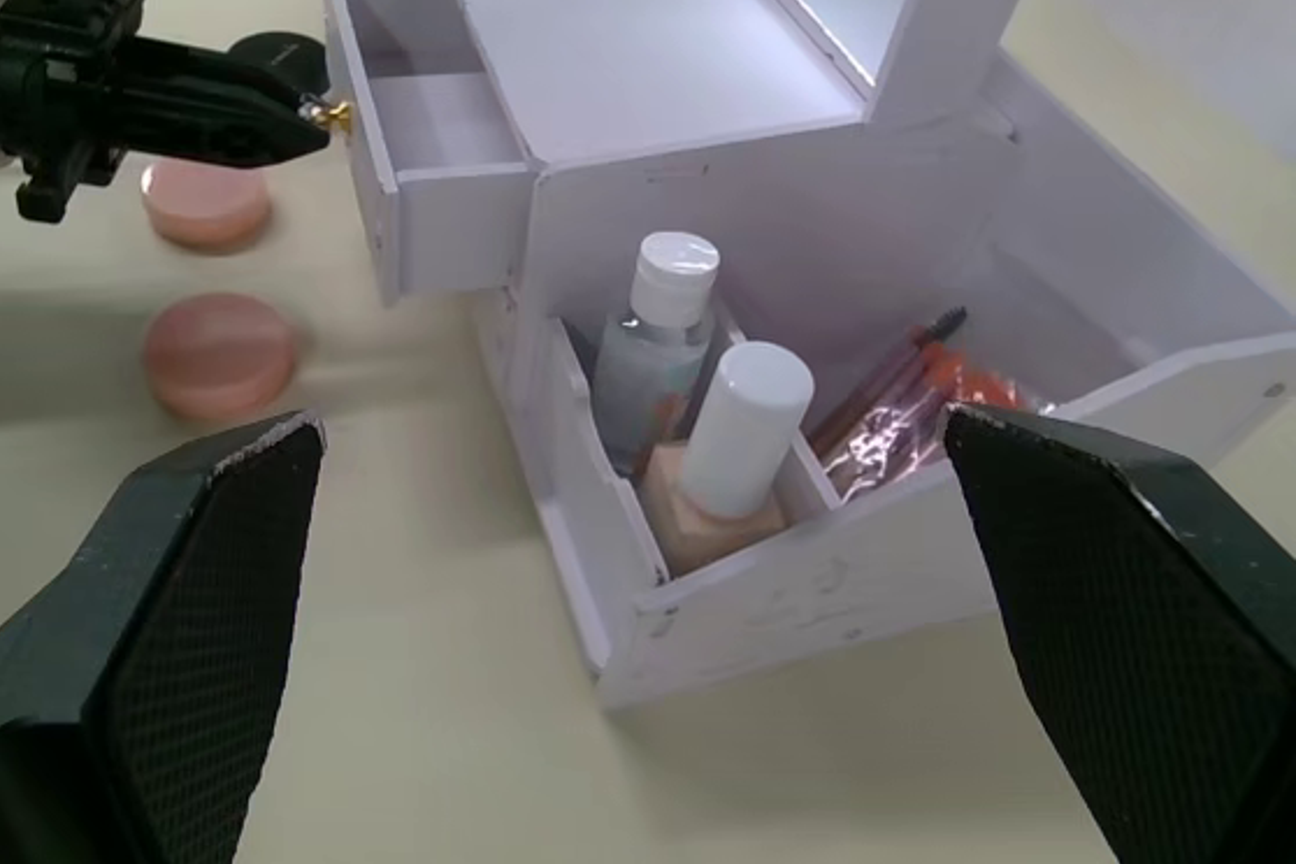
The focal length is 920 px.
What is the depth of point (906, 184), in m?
0.31
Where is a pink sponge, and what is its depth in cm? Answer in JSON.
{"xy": [219, 349], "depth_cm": 34.3}
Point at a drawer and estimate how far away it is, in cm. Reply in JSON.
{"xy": [442, 175], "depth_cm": 26.1}
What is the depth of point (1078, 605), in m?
0.08
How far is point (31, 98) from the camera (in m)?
0.28
